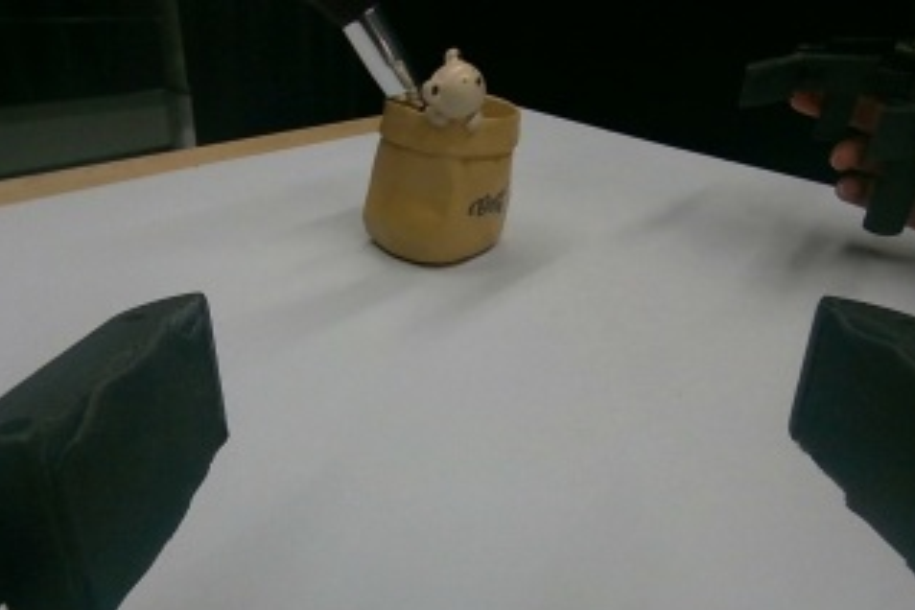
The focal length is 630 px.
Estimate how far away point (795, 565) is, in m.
0.193
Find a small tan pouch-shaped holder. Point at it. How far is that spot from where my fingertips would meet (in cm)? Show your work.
Where the fingertips would meet: pixel (519, 356), depth ≈ 11.2 cm
Small tan pouch-shaped holder: pixel (438, 174), depth ≈ 31.6 cm
Forward = object depth - fingertip depth = 31.6 - 11.2 = 20.4 cm
Right of the fingertips ≈ -2.2 cm
Down from the fingertips ≈ -8.9 cm
Distance = √(forward² + right² + down²) = √(20.4² + (-2.2)² + (-8.9)²) = 22.4 cm
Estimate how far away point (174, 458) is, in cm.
7.4
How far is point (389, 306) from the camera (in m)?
0.303
